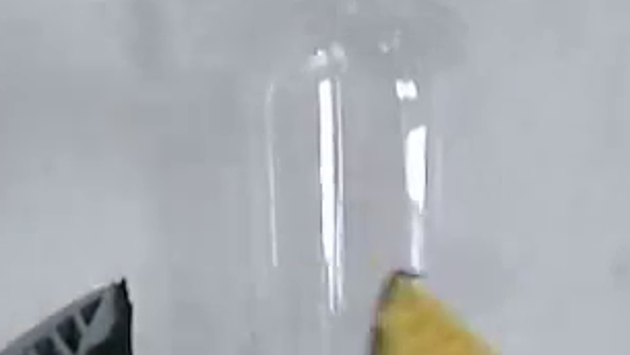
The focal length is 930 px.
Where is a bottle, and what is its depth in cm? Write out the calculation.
Pixel: (339, 166)
Edge pixels: (256, 249), (426, 258)
Size in pixels = √((426 - 256)² + (258 - 249)²) = 170 px
Actual size ≈ 3.3 cm
Distance = focal length × actual size / size in pixels = 930 × 3.3 / 170 = 18.1 cm
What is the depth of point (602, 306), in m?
0.184
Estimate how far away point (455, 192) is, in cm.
18.0
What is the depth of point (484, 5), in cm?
17.1
